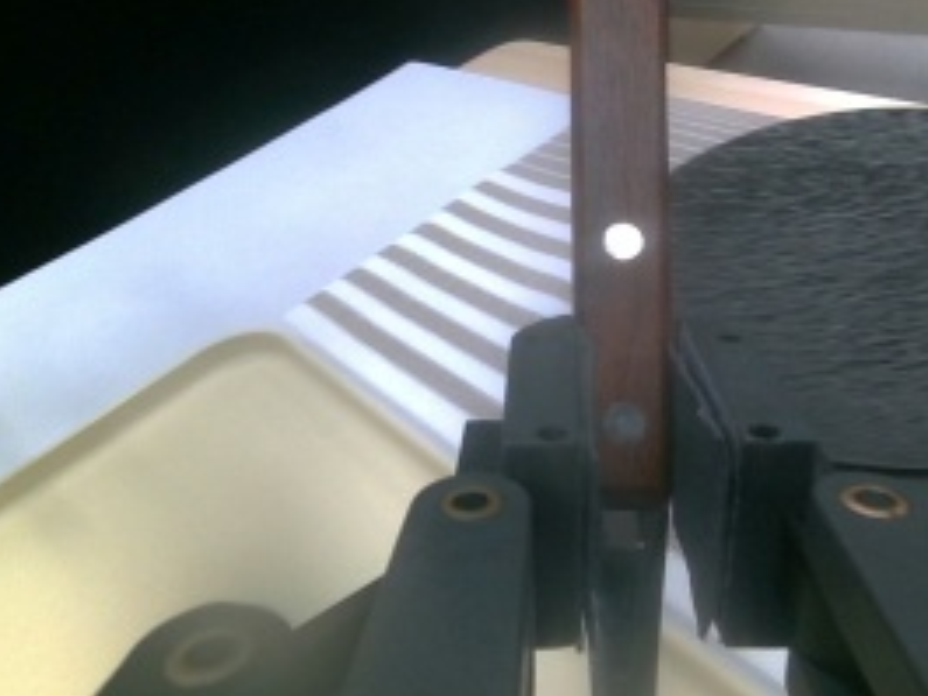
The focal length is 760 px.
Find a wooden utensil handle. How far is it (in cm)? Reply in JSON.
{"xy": [621, 169], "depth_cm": 9.1}
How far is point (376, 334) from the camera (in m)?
0.347
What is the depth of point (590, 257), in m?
0.089
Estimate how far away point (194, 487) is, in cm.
29.5
